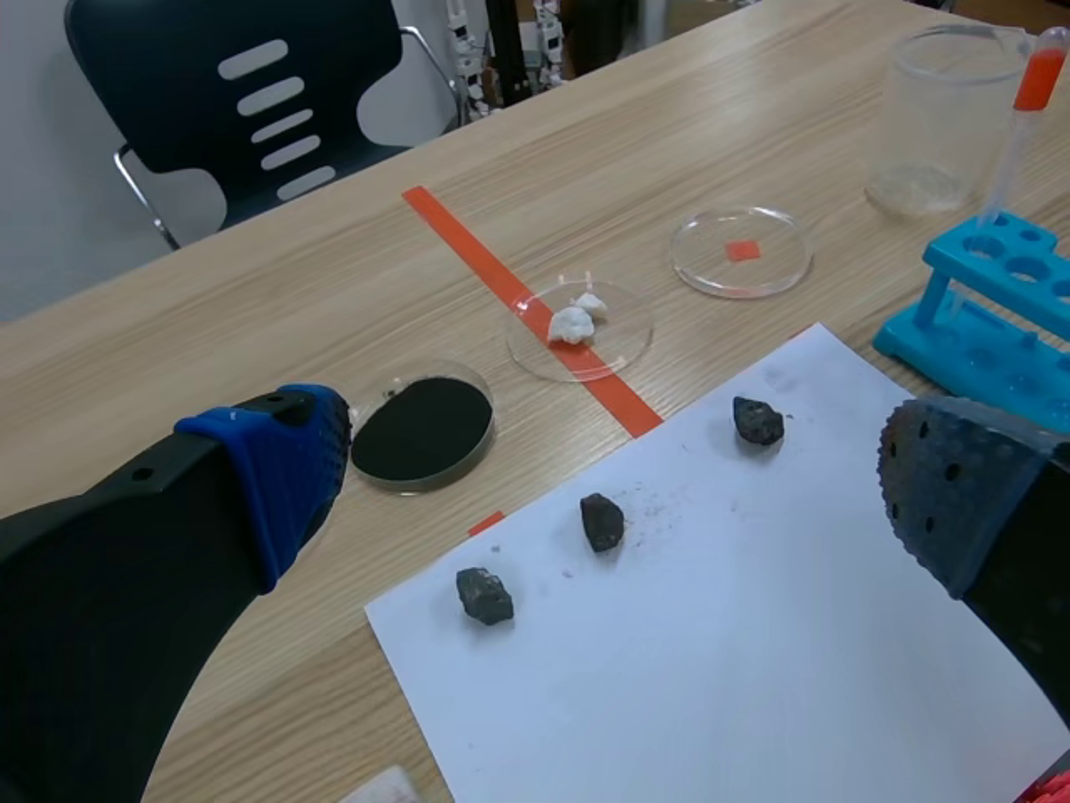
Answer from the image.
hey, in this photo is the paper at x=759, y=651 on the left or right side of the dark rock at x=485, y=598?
Right.

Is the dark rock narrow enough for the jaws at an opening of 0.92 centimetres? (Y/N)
N.

